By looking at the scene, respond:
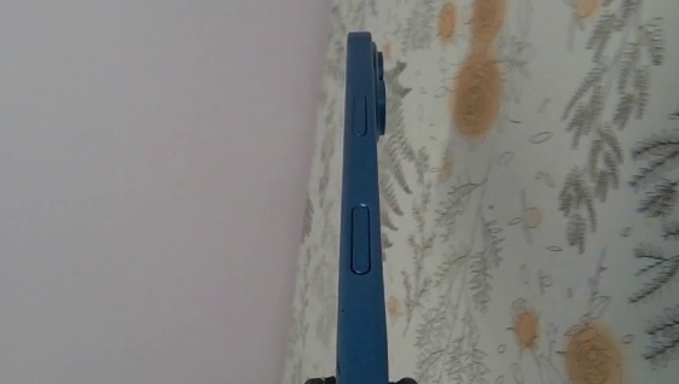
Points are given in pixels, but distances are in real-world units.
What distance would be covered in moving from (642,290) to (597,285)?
1.9cm

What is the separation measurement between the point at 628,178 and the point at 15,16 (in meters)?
0.455

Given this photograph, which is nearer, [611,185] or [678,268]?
[678,268]

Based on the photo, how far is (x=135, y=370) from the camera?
0.572m

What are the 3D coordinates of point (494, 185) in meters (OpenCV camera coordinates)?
(0.076, -0.003, 0.253)

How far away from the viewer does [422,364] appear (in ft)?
1.022

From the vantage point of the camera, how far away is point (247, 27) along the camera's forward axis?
48.7 centimetres

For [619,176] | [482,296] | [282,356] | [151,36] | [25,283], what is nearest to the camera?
[619,176]

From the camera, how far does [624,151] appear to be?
0.184 meters

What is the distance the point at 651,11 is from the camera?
0.176 metres

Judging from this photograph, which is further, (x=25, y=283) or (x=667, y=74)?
(x=25, y=283)

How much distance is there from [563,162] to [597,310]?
6.0cm

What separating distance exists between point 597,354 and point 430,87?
18.2cm

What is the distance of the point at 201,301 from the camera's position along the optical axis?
56.8 cm

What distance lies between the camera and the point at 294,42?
1.662 feet

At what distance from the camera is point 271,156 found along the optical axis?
0.537 metres

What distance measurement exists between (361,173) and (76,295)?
501 millimetres

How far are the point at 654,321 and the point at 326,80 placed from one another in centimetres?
38.6

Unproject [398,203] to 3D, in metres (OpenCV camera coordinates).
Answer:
(0.039, 0.008, 0.351)

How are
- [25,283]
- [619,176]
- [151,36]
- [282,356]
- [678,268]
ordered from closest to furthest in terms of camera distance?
[678,268] → [619,176] → [151,36] → [25,283] → [282,356]

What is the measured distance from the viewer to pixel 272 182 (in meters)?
0.548

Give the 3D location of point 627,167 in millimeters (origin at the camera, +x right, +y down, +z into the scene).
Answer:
(102, -9, 182)

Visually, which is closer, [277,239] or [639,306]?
[639,306]
